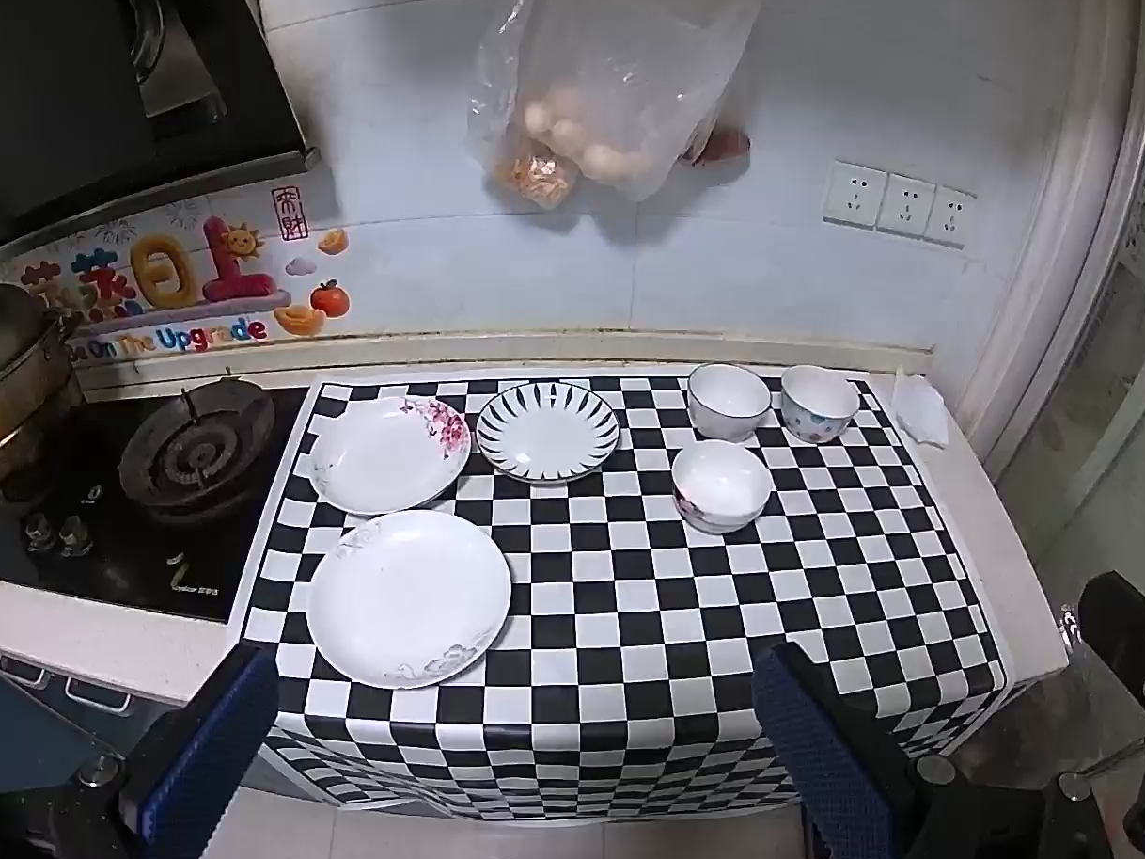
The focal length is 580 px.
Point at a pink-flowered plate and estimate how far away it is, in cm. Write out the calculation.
Location: (386, 453)
Endpoints: (310, 467), (471, 444)
Size in the image = √((471 - 310)² + (467 - 444)²) = 163 px
True size ≈ 20.2 cm
Distance = focal length × true size / size in the image = 580 × 20.2 / 163 = 71.9 cm
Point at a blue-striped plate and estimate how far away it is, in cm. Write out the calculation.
Location: (546, 433)
Endpoints: (476, 432), (619, 432)
Size in the image = 619 - 476 = 143 px
True size ≈ 17.9 cm
Distance = focal length × true size / size in the image = 580 × 17.9 / 143 = 72.6 cm
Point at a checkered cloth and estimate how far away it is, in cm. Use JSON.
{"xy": [652, 640], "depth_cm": 52.4}
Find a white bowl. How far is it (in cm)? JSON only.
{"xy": [723, 485], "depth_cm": 60.6}
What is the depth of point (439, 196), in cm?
65.4
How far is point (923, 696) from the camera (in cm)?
44.6
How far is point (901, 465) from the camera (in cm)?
65.9
